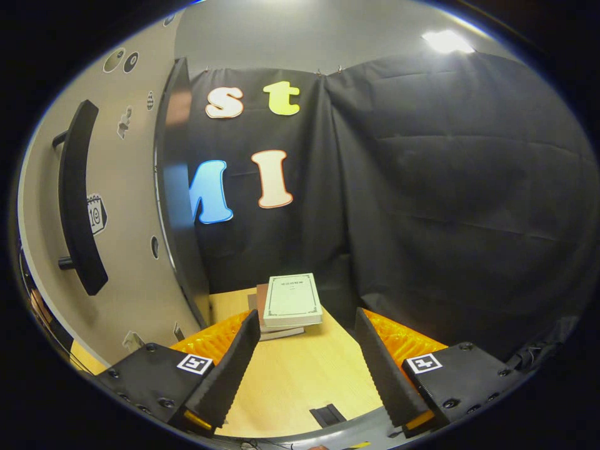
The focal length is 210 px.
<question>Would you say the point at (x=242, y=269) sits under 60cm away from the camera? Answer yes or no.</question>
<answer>No</answer>
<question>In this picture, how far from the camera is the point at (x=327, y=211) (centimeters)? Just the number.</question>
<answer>81.5</answer>
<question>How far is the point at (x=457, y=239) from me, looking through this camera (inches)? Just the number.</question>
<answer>19.6</answer>
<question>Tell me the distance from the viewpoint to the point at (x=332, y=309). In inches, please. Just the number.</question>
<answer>31.3</answer>
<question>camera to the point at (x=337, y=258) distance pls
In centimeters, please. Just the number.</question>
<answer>83.8</answer>
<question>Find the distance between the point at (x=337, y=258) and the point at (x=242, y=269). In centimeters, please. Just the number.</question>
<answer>40.9</answer>
